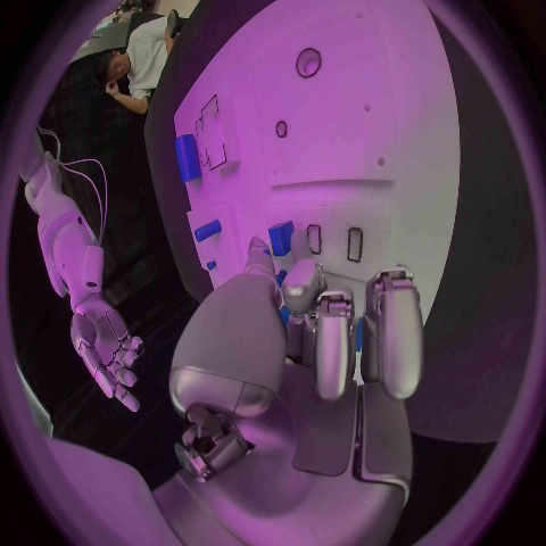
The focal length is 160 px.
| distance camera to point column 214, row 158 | 16.3 centimetres |
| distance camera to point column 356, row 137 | 8.5 centimetres |
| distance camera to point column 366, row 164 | 8.9 centimetres |
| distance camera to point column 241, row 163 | 16.2 centimetres |
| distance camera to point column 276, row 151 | 12.8 centimetres |
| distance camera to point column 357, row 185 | 10.2 centimetres |
